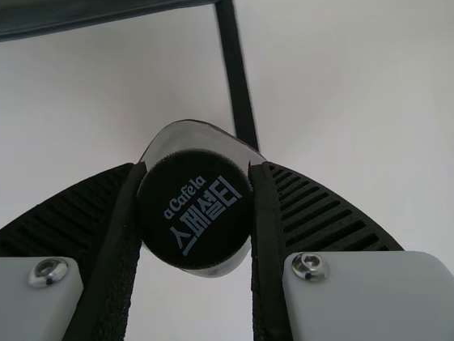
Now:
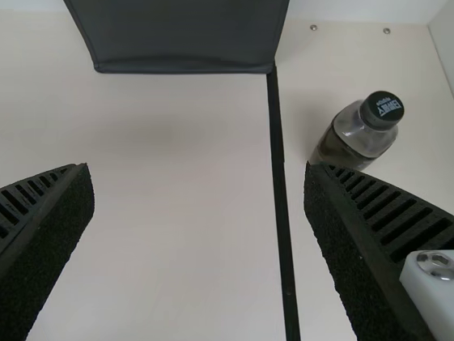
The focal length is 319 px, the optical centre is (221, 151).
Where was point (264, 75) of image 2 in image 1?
[212, 5]
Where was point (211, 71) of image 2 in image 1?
[113, 17]
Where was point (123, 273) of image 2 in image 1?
out of view
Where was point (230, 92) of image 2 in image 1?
[153, 53]
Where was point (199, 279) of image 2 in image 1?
out of view
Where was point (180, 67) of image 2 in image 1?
[53, 22]
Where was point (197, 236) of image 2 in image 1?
[141, 317]
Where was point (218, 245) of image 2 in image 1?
[176, 322]
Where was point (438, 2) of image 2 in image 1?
out of view
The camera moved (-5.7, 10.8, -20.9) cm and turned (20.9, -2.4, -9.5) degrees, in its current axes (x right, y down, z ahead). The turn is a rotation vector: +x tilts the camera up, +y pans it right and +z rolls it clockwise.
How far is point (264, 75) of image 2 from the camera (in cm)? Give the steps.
In image 1: (212, 5)
Lens distortion: small
Without the rotation = (212, 5) rotated by (-20.9, 2.4, 9.5) degrees = (239, 131)
Shift in y = 131 - 75 = 56 px
Pixels from centre = 131 - 151 = -20 px
Depth = (focal length * move down - pixels from centre * move ahead) / shift = (319 * 10.8 - (-20) * (-20.9)) / 56 = (3445.2 - 418) / 56 = 3027.2 / 56 = 54.1 cm
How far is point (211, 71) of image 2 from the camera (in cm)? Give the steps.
In image 1: (113, 17)
Lens distortion: small
Without the rotation = (113, 17) rotated by (-20.9, 2.4, 9.5) degrees = (148, 128)
Shift in x = 148 - 211 = -63 px
Pixels from centre = 148 - 221 = -73 px
Depth = (focal length * move right - pixels from centre * move ahead) / shift = (319 * (-5.7) - (-73) * (-20.9)) / (-63) = (-1818.3 - 1525.7) / (-63) = -3344 / (-63) = 53.1 cm
